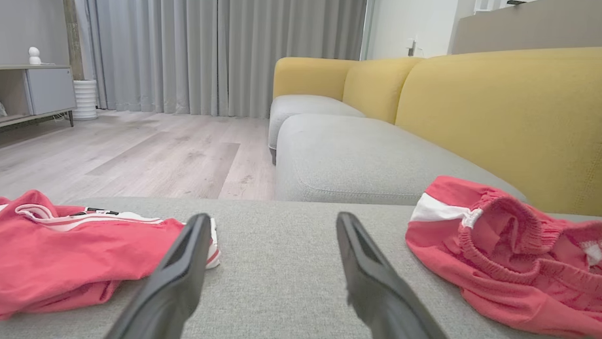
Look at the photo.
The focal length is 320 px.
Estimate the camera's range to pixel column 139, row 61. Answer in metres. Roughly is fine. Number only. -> 3.45
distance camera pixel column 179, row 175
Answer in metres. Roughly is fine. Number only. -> 1.67
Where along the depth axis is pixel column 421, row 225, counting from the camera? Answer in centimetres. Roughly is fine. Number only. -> 35
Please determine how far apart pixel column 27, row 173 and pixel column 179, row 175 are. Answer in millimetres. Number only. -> 768
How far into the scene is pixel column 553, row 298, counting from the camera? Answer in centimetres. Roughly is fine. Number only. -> 27
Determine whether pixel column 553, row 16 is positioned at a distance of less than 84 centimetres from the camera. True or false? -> False
